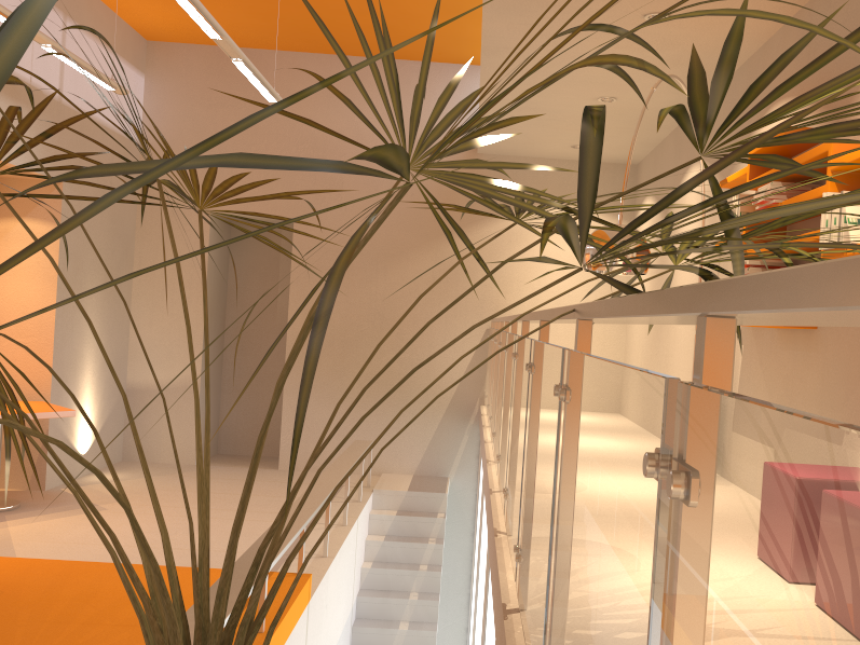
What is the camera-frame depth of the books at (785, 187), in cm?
462.1
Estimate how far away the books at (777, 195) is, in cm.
460.8
